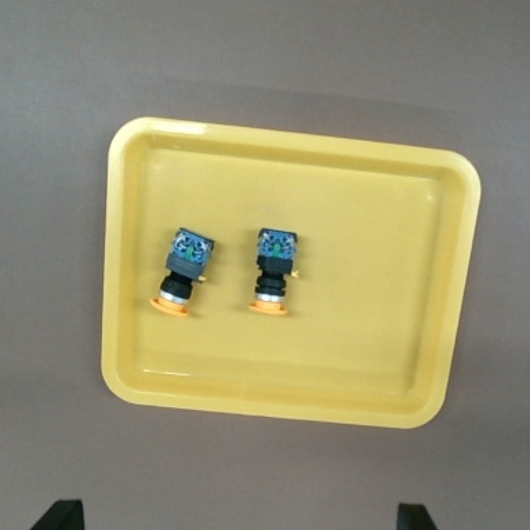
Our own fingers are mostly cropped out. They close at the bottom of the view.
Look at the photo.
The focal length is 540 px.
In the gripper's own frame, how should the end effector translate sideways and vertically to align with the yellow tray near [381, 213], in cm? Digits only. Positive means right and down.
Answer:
(+11.0, -12.3)
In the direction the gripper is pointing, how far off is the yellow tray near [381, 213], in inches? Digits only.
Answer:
14.4
